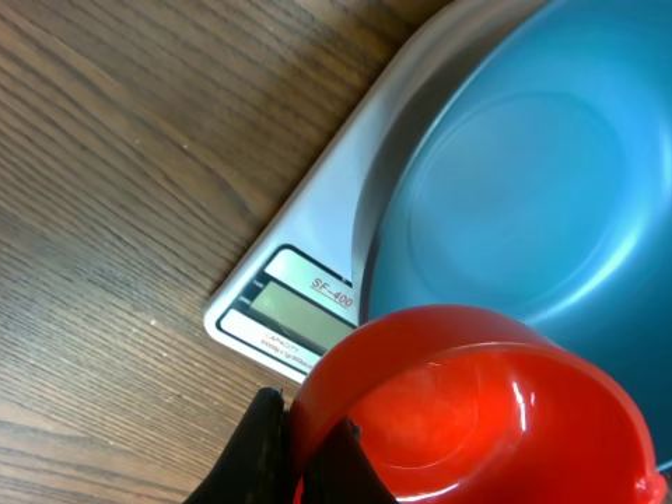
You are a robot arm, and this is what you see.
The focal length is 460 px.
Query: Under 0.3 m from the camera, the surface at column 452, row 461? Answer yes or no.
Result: yes
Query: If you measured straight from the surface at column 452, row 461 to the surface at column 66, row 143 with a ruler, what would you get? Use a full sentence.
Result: The 3D distance between the surface at column 452, row 461 and the surface at column 66, row 143 comes to 0.179 m.
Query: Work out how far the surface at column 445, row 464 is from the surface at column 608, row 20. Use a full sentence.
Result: The segment joining the surface at column 445, row 464 and the surface at column 608, row 20 has a length of 0.138 m.
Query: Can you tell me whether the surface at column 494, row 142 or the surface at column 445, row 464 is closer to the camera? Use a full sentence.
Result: Comparing the surface at column 494, row 142 with the surface at column 445, row 464, the nearer to the camera is the surface at column 445, row 464.
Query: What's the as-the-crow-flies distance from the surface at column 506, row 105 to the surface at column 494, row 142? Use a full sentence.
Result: A straight line from the surface at column 506, row 105 to the surface at column 494, row 142 would be 0.014 m long.
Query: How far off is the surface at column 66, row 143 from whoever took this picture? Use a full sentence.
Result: The distance from the camera to the surface at column 66, row 143 comes out to 0.176 m.
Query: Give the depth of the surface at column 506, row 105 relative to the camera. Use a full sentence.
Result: The surface at column 506, row 105 sits 0.171 m from the camera.
